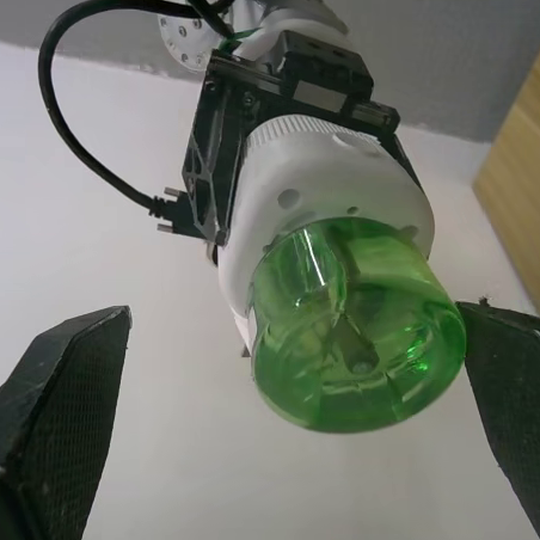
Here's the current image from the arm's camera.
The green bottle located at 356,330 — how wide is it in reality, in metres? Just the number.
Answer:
0.042
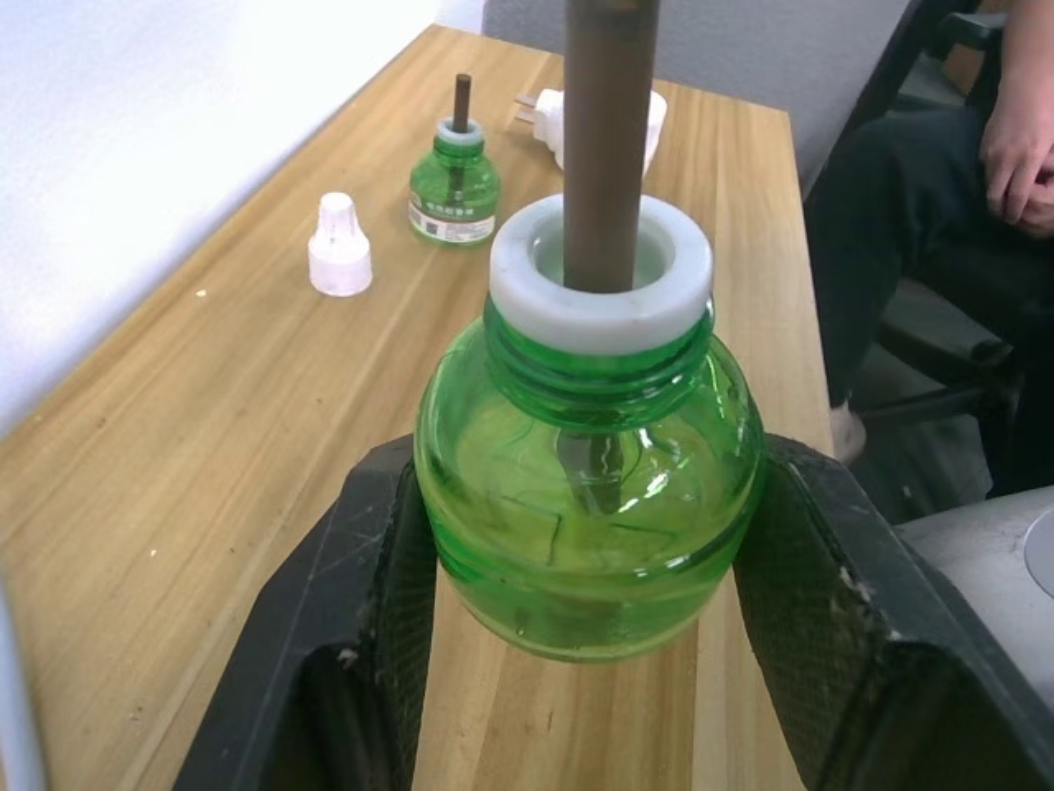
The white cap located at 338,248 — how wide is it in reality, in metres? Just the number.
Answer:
0.023
